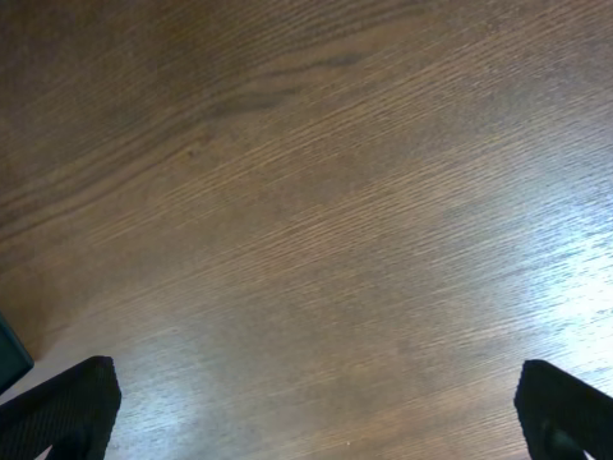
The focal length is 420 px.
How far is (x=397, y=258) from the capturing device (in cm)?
25.8

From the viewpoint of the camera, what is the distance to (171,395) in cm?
32.3

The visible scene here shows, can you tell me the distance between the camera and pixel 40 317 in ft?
1.043

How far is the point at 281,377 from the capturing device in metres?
0.301

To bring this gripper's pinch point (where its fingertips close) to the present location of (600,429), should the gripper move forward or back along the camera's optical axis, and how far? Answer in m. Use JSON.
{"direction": "back", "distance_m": 0.028}

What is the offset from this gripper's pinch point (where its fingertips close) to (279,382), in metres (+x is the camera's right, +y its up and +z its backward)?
(-0.022, -0.077, -0.208)

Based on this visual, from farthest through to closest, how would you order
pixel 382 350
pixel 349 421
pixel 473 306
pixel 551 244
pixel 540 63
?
pixel 349 421 → pixel 382 350 → pixel 473 306 → pixel 551 244 → pixel 540 63

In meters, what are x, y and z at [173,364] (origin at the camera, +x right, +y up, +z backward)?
(-0.100, -0.101, -0.313)

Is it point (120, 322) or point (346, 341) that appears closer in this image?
point (346, 341)

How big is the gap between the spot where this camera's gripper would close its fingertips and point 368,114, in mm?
173

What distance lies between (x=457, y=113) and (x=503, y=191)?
2.07 inches

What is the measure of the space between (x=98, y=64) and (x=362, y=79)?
0.513 feet

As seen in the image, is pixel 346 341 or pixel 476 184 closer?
pixel 476 184

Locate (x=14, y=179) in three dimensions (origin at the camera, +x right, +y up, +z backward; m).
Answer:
(-0.197, 0.034, -0.282)

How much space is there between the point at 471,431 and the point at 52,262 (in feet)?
1.059

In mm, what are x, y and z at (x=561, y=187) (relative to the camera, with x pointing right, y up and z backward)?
(144, 24, -229)

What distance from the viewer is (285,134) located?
0.244 meters

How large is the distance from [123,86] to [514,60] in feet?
0.727

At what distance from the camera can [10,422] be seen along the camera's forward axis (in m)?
0.065

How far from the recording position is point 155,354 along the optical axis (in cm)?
31.2

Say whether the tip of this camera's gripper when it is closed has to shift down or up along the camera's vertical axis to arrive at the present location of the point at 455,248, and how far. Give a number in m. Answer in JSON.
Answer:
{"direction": "up", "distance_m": 0.023}

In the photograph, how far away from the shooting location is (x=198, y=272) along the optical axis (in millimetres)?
283

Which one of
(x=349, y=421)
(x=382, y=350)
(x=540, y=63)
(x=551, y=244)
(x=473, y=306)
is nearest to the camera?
(x=540, y=63)

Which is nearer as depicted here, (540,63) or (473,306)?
(540,63)

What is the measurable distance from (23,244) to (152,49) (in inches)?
6.75

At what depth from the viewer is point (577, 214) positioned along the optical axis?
232mm

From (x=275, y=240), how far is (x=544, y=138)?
6.57 inches
